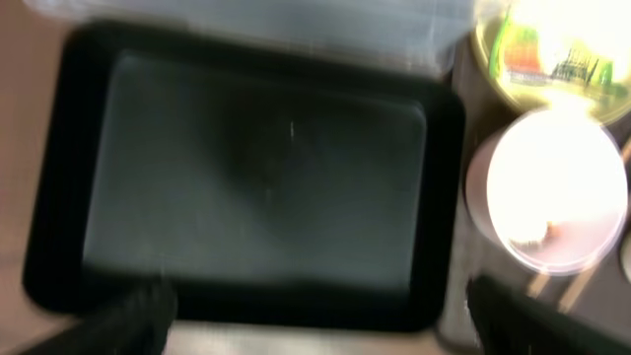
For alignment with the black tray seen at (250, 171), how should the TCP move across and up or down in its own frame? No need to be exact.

Left 5 cm; down 3 cm.

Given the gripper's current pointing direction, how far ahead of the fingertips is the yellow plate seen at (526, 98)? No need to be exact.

21 cm.

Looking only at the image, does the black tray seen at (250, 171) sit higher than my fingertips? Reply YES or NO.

YES.

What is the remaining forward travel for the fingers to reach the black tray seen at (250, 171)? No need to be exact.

15 cm.

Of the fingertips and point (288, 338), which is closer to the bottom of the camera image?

Point (288, 338).

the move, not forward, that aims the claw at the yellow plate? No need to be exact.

Right 18 cm; up 1 cm.

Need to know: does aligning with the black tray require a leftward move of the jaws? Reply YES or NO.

YES.

